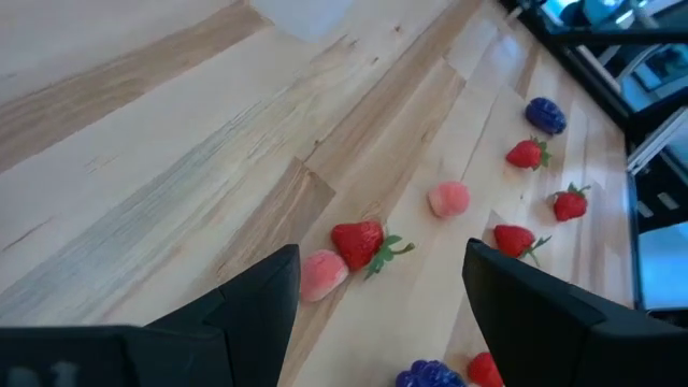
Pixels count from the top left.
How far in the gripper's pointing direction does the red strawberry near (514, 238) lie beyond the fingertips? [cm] 18.5 cm
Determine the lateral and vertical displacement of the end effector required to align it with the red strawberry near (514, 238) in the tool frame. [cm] 13.9 cm right and 8.6 cm down
